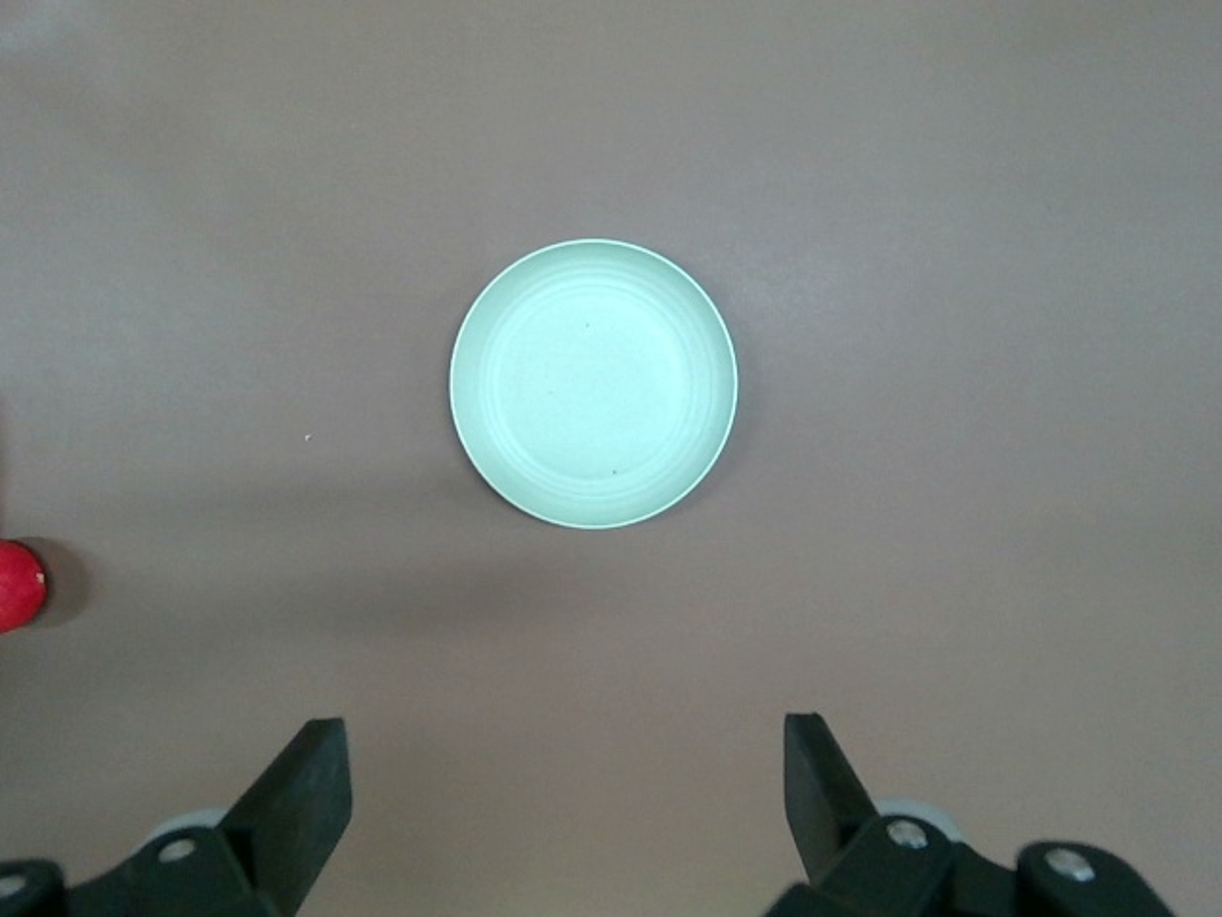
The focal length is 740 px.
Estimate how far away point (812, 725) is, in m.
0.14
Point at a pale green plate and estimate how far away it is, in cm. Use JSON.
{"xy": [592, 367], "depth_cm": 59.6}
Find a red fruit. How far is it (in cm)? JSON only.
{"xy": [23, 581], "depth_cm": 57.3}
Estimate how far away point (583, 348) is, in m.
0.59
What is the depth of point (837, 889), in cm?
9.0
